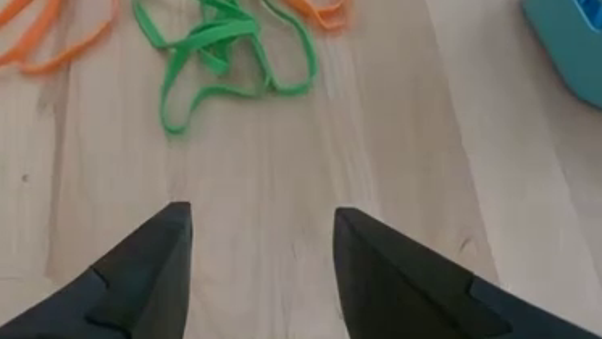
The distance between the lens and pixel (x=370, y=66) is 270 millimeters.
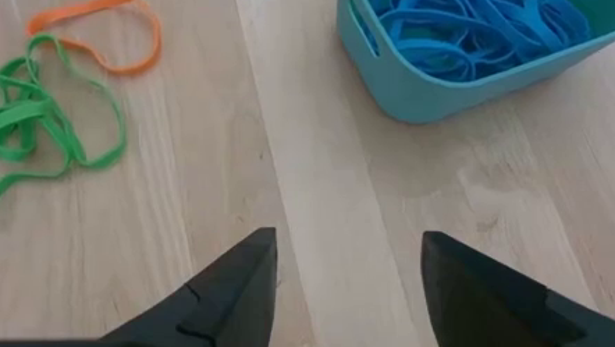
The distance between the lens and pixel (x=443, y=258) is 92 millimeters.
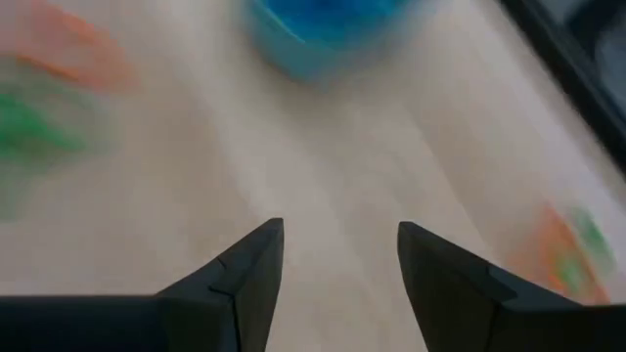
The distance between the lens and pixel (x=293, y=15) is 238 millimeters.
